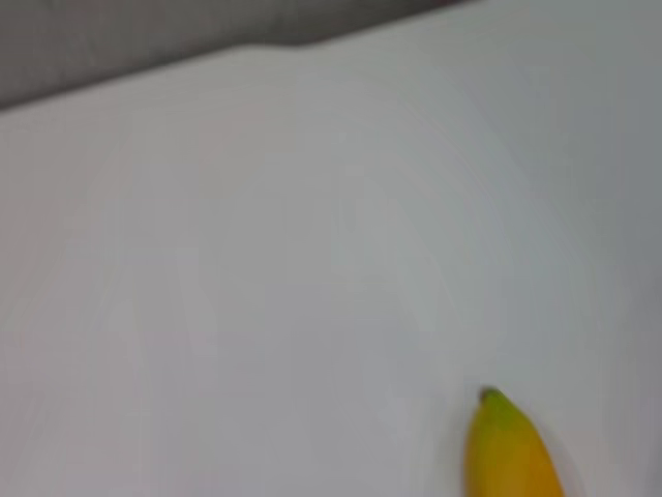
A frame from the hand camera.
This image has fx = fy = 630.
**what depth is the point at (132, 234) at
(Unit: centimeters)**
Around 36 cm.

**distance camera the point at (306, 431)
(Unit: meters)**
Around 0.28 m.

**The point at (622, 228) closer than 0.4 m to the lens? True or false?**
True.

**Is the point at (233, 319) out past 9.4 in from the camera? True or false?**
True.

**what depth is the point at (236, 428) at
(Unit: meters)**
Around 0.29 m.

